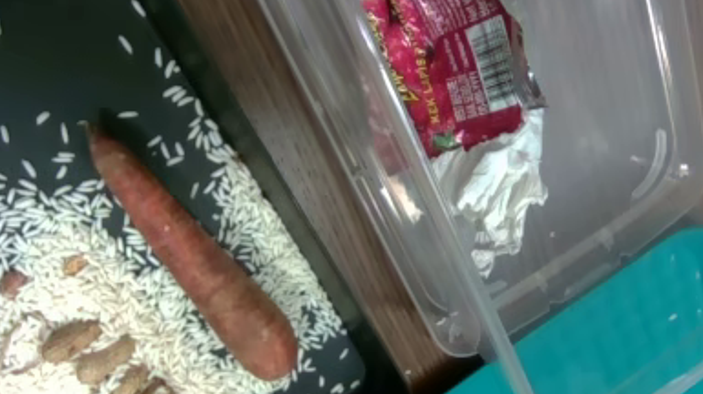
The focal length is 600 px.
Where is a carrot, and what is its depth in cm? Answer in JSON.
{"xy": [240, 309], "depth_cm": 24.4}
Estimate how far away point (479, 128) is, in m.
0.234
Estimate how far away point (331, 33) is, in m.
0.227
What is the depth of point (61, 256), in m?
0.231
